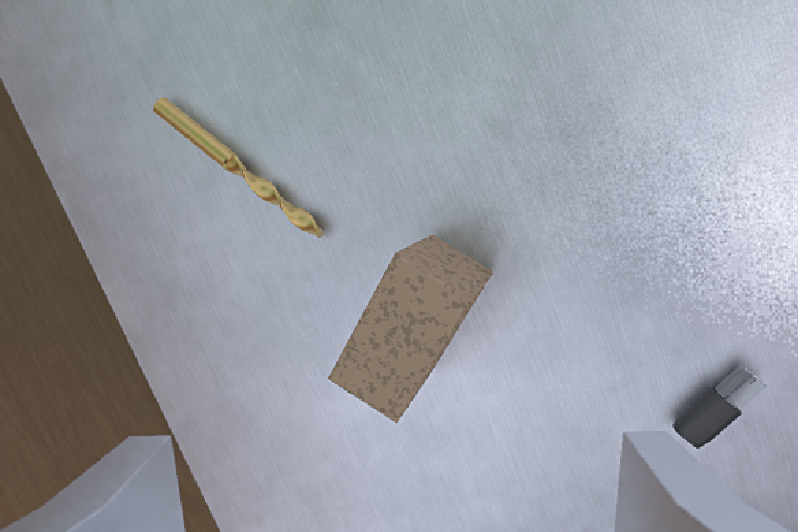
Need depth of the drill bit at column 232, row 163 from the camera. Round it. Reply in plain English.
That's 28 centimetres.
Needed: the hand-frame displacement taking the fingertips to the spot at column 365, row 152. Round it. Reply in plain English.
It needs 2 centimetres to the left, 7 centimetres up and 18 centimetres forward.
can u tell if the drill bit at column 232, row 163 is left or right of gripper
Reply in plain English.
That's left.
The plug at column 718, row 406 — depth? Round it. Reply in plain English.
That's 25 centimetres.
